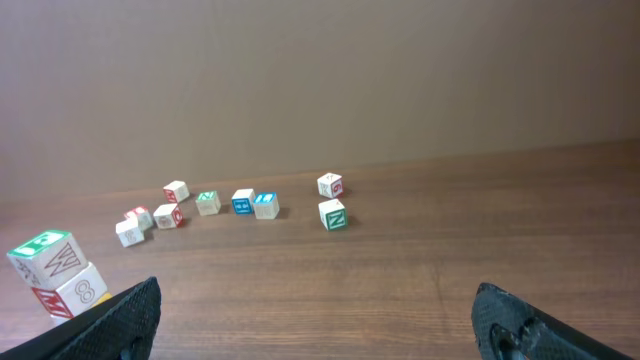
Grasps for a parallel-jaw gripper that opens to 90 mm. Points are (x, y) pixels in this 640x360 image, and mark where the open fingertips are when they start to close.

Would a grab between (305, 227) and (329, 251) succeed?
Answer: No

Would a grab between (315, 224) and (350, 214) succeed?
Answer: Yes

